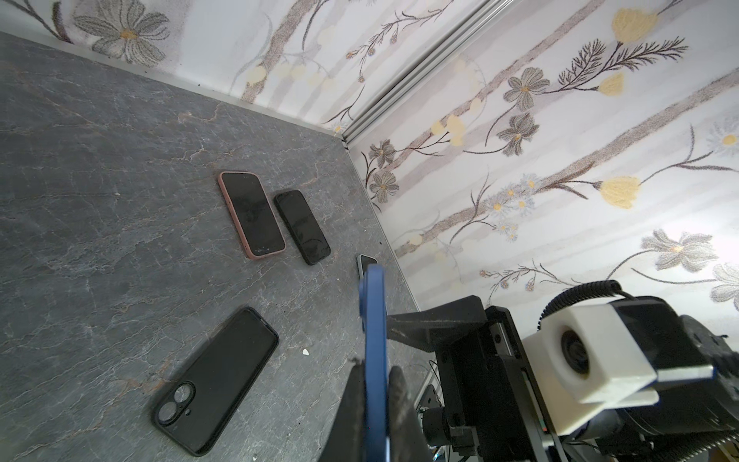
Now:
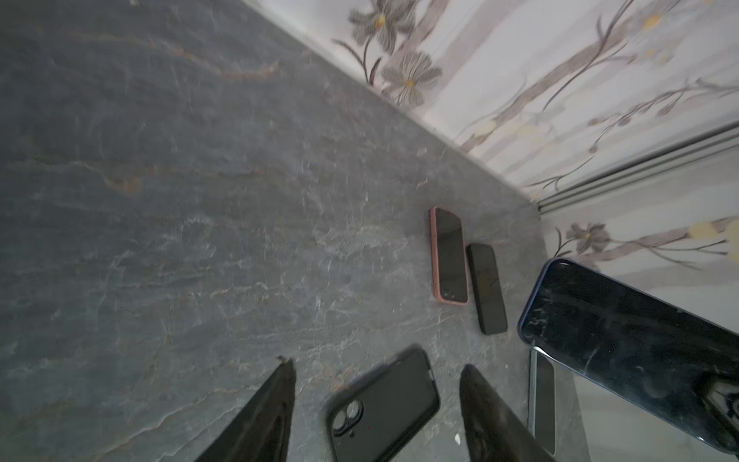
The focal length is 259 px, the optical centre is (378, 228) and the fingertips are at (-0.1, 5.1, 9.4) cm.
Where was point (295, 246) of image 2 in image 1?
[13, 288]
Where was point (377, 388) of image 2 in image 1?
[203, 362]
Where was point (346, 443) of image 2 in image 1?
[184, 422]
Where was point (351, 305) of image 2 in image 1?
[142, 310]
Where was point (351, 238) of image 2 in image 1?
[111, 245]
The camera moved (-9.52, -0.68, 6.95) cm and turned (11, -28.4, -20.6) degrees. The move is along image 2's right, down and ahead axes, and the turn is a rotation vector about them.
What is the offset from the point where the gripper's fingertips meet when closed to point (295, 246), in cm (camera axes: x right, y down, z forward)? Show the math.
Match in image 1: (13, 288)
Lens distortion: small
Without the rotation = (13, 288) rotated by (-11, 28.4, 20.6) degrees = (241, 240)
Disparity in x = 241 - 295 = -54 px
Pixels from centre = 241 - 378 = -137 px
Depth = (focal length * move right - pixels from centre * move ahead) / disparity = (259 * (-9.52) - (-137) * 6.95) / (-54) = (-2465.68 - (-952.15)) / (-54) = -1513.53 / (-54) = 28.0 cm
Right of the camera = (x - centre x) * depth / focal length = (295 - 378) * 28.0 / 259 = -9.0 cm
Down from the camera = (y - centre y) * depth / focal length = (246 - 228) * 28.0 / 259 = 1.9 cm
Offset = (right, down, depth) - fingertips = (-9.0, 1.9, 28.0) - (-0.1, 5.1, 9.4) = (-8.9, -3.2, 18.6) cm
Between the fingers? no
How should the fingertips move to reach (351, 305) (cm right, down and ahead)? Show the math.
Match in image 1: (142, 310)
Lens distortion: small
Without the rotation = (142, 310) rotated by (-11, 28.4, 20.6) degrees = (290, 287)
Disparity in x = 290 - 351 = -61 px
Pixels from centre = 290 - 378 = -88 px
Depth = (focal length * move right - pixels from centre * move ahead) / disparity = (259 * (-9.52) - (-88) * 6.95) / (-61) = (-2465.68 - (-611.6)) / (-61) = -1854.08 / (-61) = 30.4 cm
Right of the camera ≈ -3.1 cm
Down from the camera ≈ 8.6 cm
Offset = (right, down, depth) - fingertips = (-3.1, 8.6, 30.4) - (-0.1, 5.1, 9.4) = (-3.0, 3.5, 21.0) cm
Between the fingers? no
